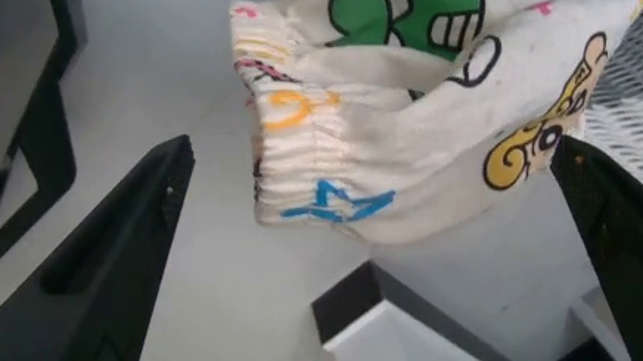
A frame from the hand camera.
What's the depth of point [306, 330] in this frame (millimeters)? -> approximately 955 millimeters
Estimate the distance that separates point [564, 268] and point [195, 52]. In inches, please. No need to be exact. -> approximately 36 inches
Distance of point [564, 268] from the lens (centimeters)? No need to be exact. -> approximately 105 centimeters
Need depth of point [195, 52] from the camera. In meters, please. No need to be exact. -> approximately 0.58 meters
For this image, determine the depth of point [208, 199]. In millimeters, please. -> approximately 714 millimeters
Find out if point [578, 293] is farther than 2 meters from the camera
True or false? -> false
